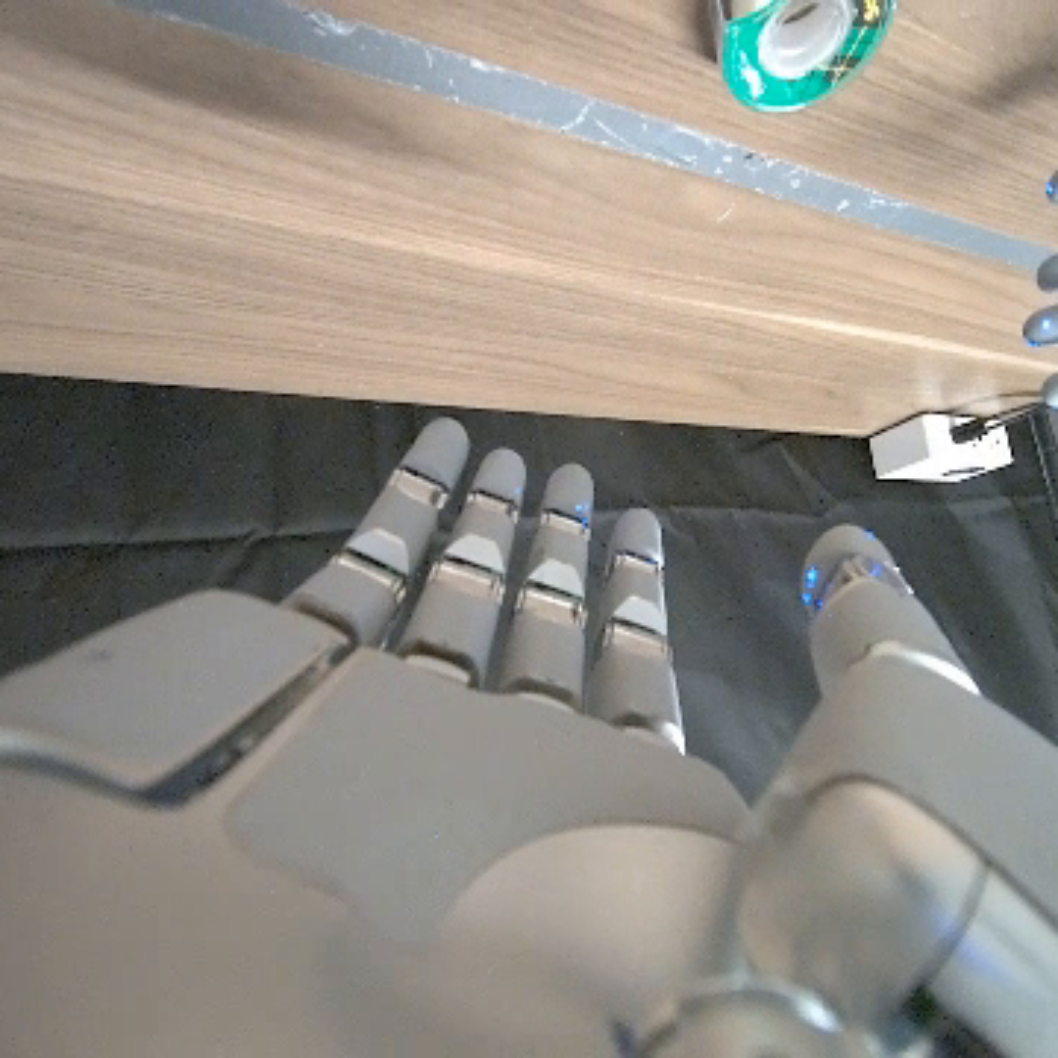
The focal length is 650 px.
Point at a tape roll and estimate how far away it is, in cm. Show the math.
Location: (794, 42)
Opposite edges: (721, 55), (871, 55)
Span in pixels = 871 - 721 = 150 px
Actual span ~ 5.3 cm
Distance = focal length * actual span / span in pixels = 650 * 5.3 / 150 = 23.0 cm
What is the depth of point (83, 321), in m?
0.34
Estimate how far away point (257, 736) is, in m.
0.06
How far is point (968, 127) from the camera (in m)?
0.29
